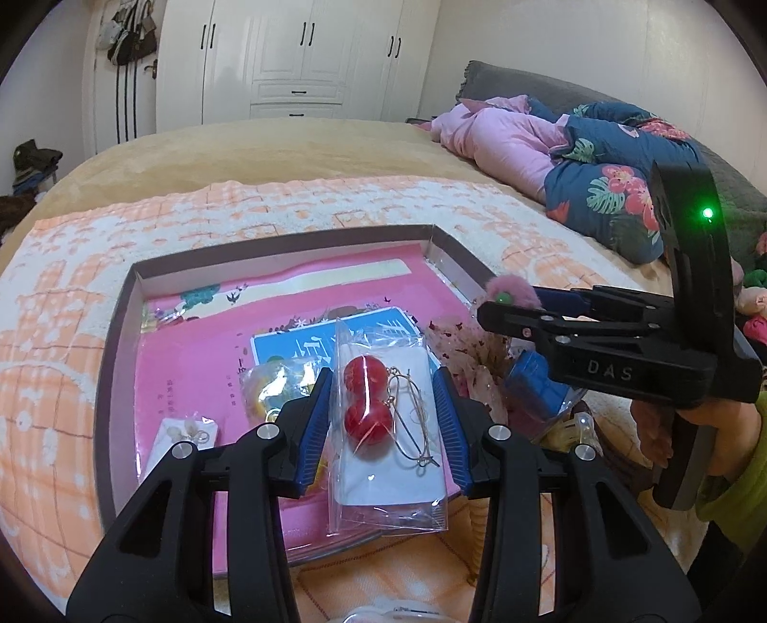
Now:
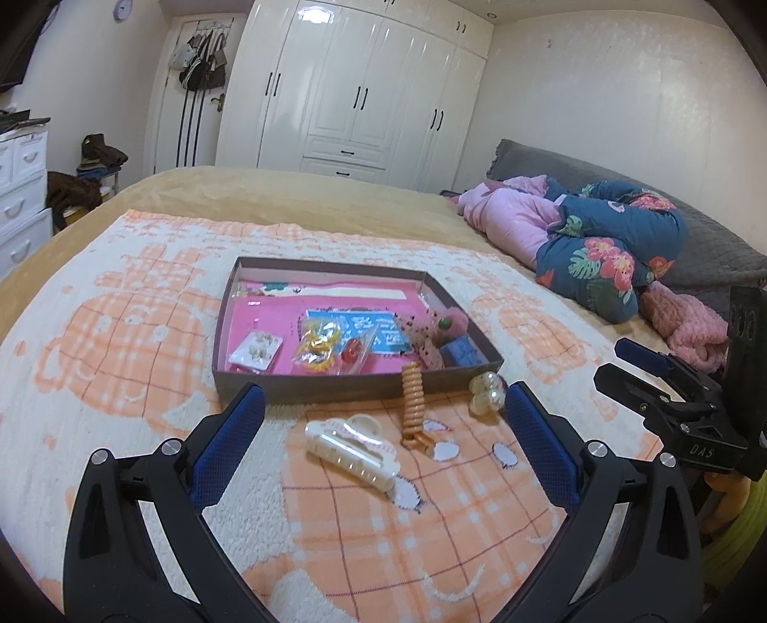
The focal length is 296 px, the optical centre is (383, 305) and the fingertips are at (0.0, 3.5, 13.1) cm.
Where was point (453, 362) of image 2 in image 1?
[535, 403]
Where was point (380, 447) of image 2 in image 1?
out of view
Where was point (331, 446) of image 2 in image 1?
out of view
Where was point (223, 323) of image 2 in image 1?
[110, 406]
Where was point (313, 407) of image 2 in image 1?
[310, 565]
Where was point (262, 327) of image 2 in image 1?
[182, 400]
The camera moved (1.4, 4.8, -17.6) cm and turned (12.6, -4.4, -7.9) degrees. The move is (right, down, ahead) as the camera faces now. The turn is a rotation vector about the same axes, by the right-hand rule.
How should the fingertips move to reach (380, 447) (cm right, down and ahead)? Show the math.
In image 1: out of view, so can't triangulate
Depth by eye ≈ 19.9 cm
Right of the camera ≈ -0.2 cm
Down from the camera ≈ 10.4 cm
From the fingertips = (right, down, depth) - fingertips = (-0.2, 10.4, 19.9) - (0.0, 3.5, 13.1) = (-0.2, 6.9, 6.8) cm
Is that point where the fingertips would close? no
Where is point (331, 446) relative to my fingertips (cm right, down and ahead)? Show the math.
In image 1: out of view, so can't triangulate
Depth by eye ≈ 19.2 cm
Right of the camera ≈ -3.7 cm
Down from the camera ≈ 10.1 cm
From the fingertips = (right, down, depth) - fingertips = (-3.7, 10.1, 19.2) - (0.0, 3.5, 13.1) = (-3.7, 6.6, 6.1) cm
Is that point where the fingertips would close? no
